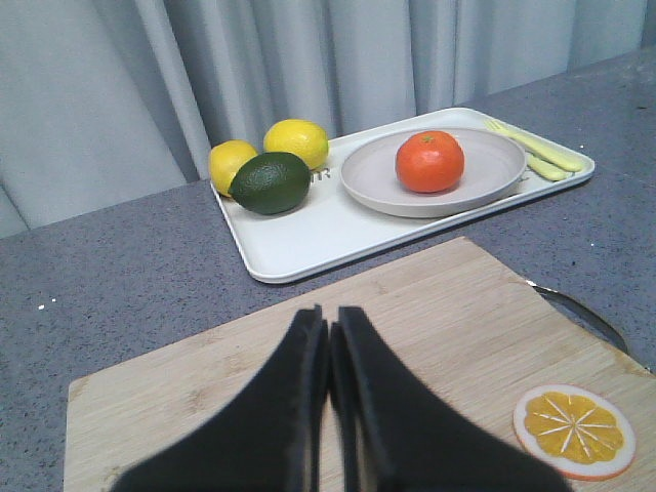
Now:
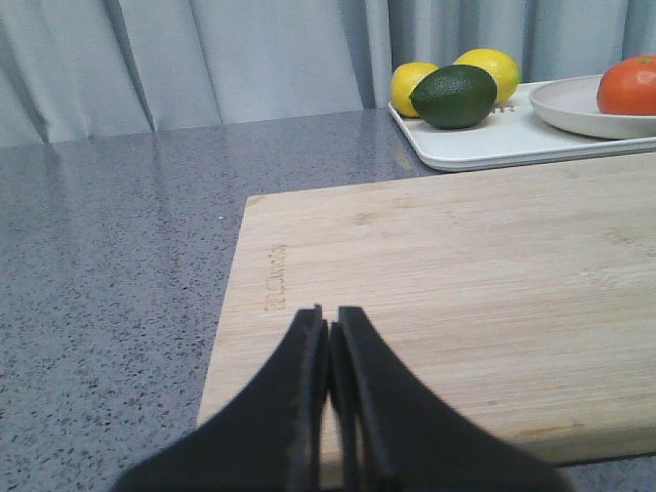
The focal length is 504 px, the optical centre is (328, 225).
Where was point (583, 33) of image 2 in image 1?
[379, 81]
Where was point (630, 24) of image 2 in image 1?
[418, 67]
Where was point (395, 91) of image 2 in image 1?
[214, 174]
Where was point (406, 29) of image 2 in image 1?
[214, 98]
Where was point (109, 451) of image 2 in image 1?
out of view
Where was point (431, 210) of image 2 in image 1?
hidden
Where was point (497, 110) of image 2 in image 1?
[315, 176]
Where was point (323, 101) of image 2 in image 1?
[141, 184]
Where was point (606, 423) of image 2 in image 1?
out of view
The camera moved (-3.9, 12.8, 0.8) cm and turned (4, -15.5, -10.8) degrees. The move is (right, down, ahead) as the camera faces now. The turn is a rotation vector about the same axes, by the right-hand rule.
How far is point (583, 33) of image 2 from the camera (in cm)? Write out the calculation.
Match in image 1: (379, 81)
Lens distortion: small
Corrected for the turn = (379, 81) rotated by (-4, 15.5, 10.8) degrees = (546, 135)
Disparity in y = 135 - 33 = 102 px
Pixels from centre = 135 - 225 = -90 px
Depth = (focal length × move down - pixels from centre × move ahead) / disparity = (504 × 12.8 - (-90) × 0.8) / 102 = (6451.2 - (-72)) / 102 = 6523.2 / 102 = 64.0 cm
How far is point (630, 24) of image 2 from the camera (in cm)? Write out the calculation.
Match in image 1: (418, 67)
Lens distortion: small
Corrected for the turn = (418, 67) rotated by (-4, 15.5, 10.8) degrees = (594, 126)
Disparity in y = 126 - 24 = 102 px
Pixels from centre = 126 - 225 = -99 px
Depth = (focal length × move down - pixels from centre × move ahead) / disparity = (504 × 12.8 - (-99) × 0.8) / 102 = (6451.2 - (-79.2)) / 102 = 6530.4 / 102 = 64.0 cm
